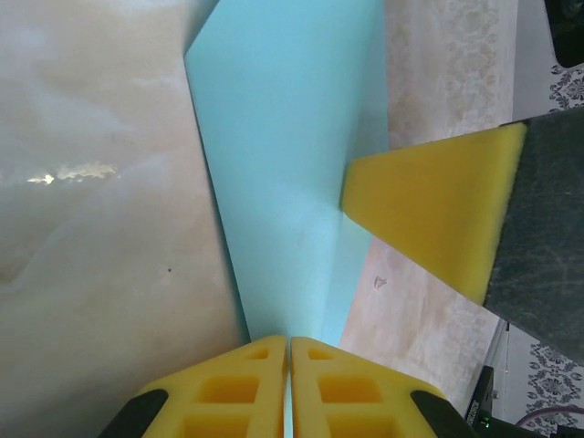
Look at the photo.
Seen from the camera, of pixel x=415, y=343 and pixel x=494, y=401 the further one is pixel x=494, y=401.
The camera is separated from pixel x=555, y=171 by 5 cm.
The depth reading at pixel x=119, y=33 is 6 cm.
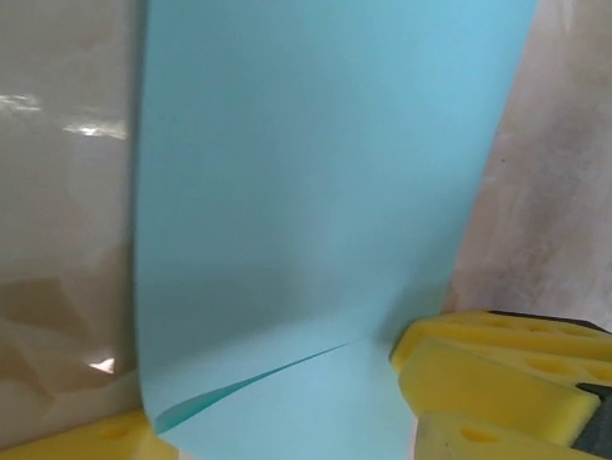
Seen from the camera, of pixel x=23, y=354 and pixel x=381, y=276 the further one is pixel x=381, y=276.
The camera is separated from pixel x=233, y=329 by 10 cm.
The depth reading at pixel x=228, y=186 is 9 cm.
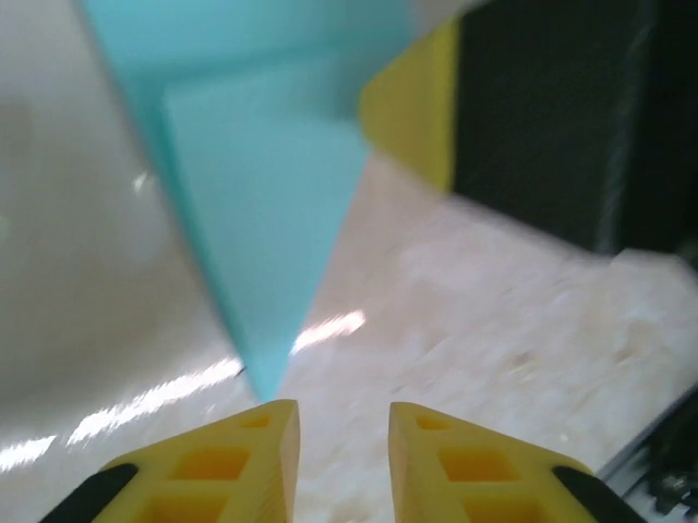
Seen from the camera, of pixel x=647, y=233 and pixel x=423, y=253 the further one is pixel x=423, y=253.
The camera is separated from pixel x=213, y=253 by 12 cm.
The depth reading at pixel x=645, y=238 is 8 cm.
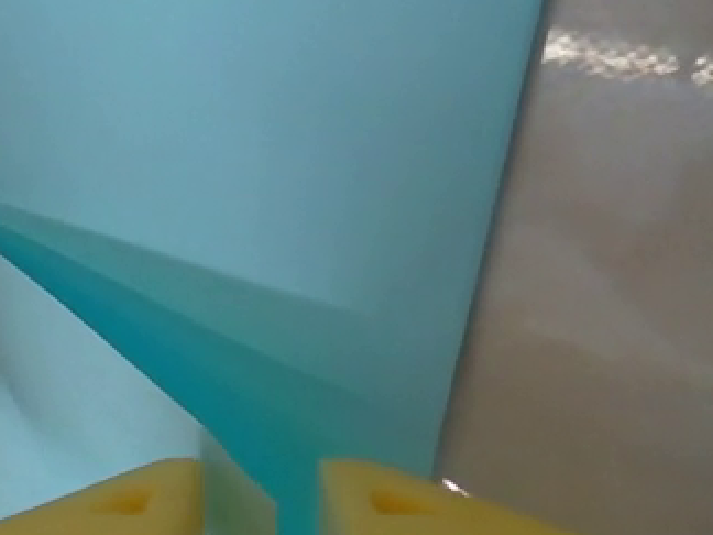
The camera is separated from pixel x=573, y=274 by 9 cm.
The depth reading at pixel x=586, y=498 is 10 cm.
